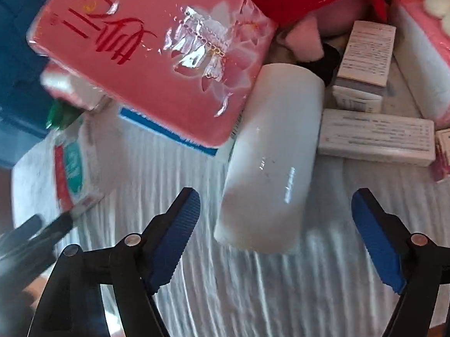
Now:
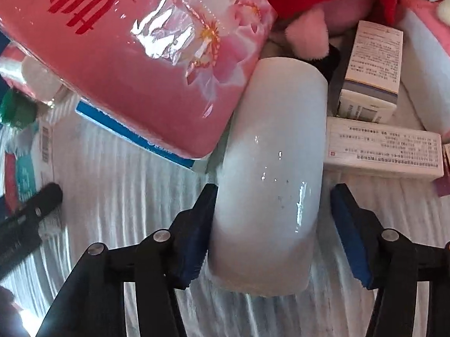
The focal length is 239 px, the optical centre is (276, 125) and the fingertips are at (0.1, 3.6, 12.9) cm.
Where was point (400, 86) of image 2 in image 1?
[394, 78]
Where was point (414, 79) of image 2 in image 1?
[411, 70]
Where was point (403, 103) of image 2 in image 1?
[402, 93]
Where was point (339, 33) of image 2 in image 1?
[340, 33]
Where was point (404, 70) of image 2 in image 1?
[401, 62]
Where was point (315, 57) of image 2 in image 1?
[311, 59]
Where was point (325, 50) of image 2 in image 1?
[320, 52]
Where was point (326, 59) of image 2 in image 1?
[322, 60]
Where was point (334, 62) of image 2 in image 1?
[334, 61]
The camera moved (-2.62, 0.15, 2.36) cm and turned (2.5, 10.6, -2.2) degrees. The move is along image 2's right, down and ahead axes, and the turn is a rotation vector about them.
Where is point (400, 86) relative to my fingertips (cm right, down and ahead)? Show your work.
Same point in image 1: (394, 78)
Lens distortion: large, but it mostly cancels out here
Without the rotation = (394, 78) rotated by (-2.5, -10.6, 2.2) degrees = (344, 95)
Shift in x = 344 - 400 = -56 px
Pixels from centre = 344 - 276 = 68 px
Depth = (focal length * move right - pixels from centre * move ahead) / shift = (239 * (-2.62) - 68 * 2.36) / (-56) = (-626.18 - 160.48) / (-56) = -786.66 / (-56) = 14.0 cm
Right of the camera ~ 8.1 cm
Down from the camera ~ -2.5 cm
From the fingertips = (right, down, depth) - fingertips = (8.1, -2.5, 14.0) - (0.1, 3.6, 12.9) = (8.0, -6.1, 1.1) cm
Between the fingers? no
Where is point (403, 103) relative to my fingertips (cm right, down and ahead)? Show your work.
Same point in image 1: (402, 93)
Lens distortion: large, but it mostly cancels out here
Without the rotation = (402, 93) rotated by (-2.5, -10.6, 2.2) degrees = (350, 109)
Shift in x = 350 - 403 = -53 px
Pixels from centre = 350 - 276 = 74 px
Depth = (focal length * move right - pixels from centre * move ahead) / shift = (239 * (-2.62) - 74 * 2.36) / (-53) = (-626.18 - 174.64) / (-53) = -800.82 / (-53) = 15.1 cm
Right of the camera ~ 8.9 cm
Down from the camera ~ -1.5 cm
From the fingertips = (right, down, depth) - fingertips = (8.9, -1.5, 15.1) - (0.1, 3.6, 12.9) = (8.8, -5.1, 2.2) cm
Between the fingers? no
